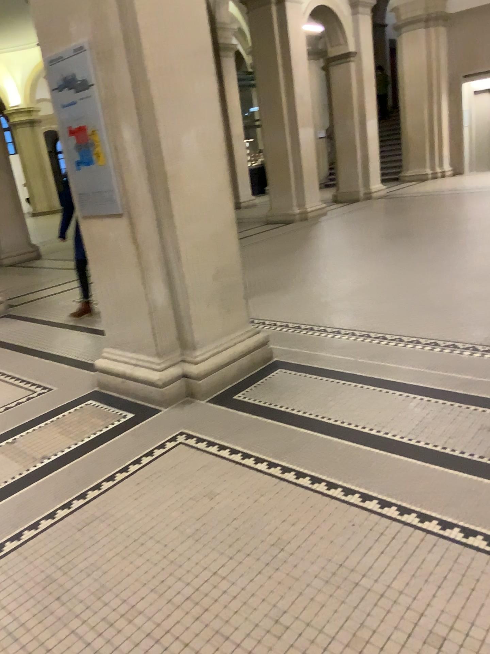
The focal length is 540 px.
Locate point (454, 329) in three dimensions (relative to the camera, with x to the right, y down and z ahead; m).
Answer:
(1.50, 0.07, 3.85)

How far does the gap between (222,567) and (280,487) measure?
0.50m

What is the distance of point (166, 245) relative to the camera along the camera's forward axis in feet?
10.5

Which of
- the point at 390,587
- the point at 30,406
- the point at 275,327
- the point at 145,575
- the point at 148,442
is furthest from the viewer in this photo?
the point at 275,327

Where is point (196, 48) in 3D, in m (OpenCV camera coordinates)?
(-0.27, -1.57, 3.13)

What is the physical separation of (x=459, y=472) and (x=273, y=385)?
1346 millimetres

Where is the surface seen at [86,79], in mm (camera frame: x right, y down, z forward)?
(-861, -1317, 2955)

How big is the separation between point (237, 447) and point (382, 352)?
4.66 ft

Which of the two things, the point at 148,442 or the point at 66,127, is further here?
the point at 66,127

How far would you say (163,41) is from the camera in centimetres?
296

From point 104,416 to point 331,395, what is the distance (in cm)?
137

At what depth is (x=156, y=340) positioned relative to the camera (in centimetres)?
337

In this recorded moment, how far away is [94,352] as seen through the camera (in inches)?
180

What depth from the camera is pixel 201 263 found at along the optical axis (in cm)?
334

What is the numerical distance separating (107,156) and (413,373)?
2.20 meters

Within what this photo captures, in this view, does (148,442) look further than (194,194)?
No

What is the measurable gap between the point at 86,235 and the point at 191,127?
931 millimetres

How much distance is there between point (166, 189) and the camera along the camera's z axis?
310 centimetres

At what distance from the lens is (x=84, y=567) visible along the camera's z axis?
6.65 ft

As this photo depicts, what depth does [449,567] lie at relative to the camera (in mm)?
1786

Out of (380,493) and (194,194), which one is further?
(194,194)

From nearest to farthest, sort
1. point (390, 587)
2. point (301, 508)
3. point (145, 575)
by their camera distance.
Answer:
1. point (390, 587)
2. point (145, 575)
3. point (301, 508)

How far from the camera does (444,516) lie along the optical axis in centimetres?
203
